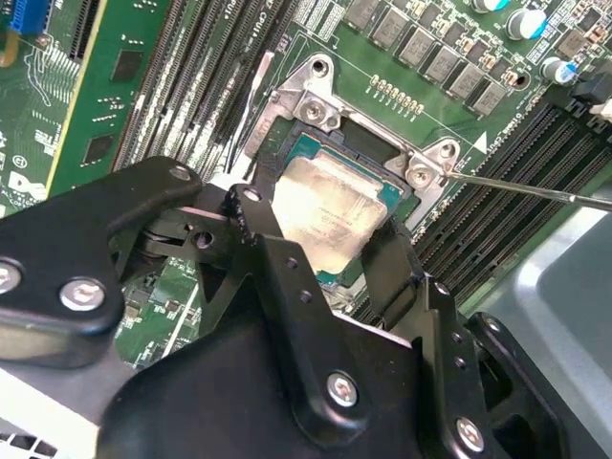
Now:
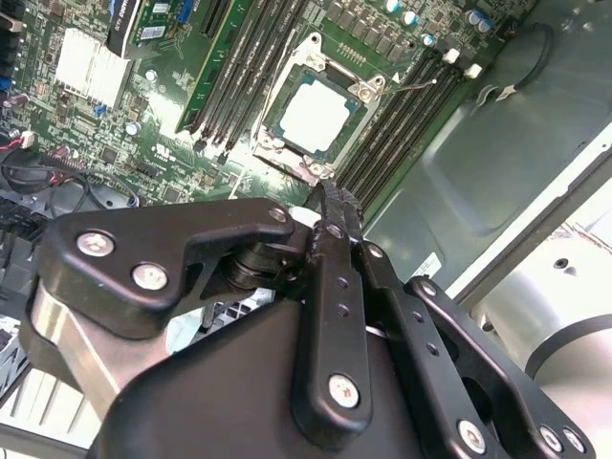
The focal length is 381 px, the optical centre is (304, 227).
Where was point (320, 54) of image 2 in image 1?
[331, 99]
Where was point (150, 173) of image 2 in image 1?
hidden
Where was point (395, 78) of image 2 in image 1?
[479, 145]
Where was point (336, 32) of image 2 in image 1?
[364, 52]
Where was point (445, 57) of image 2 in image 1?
[601, 111]
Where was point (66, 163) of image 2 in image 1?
out of view
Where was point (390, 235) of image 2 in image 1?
hidden
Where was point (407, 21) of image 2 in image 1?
[527, 31]
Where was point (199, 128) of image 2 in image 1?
hidden
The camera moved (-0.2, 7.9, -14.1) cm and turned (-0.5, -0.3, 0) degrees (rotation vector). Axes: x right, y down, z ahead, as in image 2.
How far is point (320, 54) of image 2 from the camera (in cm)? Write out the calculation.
Match in image 1: (331, 99)
Lens distortion: small
With the camera's turn undone = (331, 99) rotated by (0.5, 0.3, 0) degrees = (333, 95)
Shift in y = 95 − 54 = 41 px
Pixels from centre = 95 − 227 = -132 px
Depth = (focal length × move down − pixels from centre × move ahead) ÷ shift = (381 × 7.9 − (-132) × (-14.1)) ÷ 41 = (3009.9 − 1861.2) ÷ 41 = 1148.7 ÷ 41 = 28.0 cm
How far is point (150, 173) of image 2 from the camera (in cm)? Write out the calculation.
Match in image 1: hidden, so can't triangulate
Estimated depth ≈ 32.1 cm
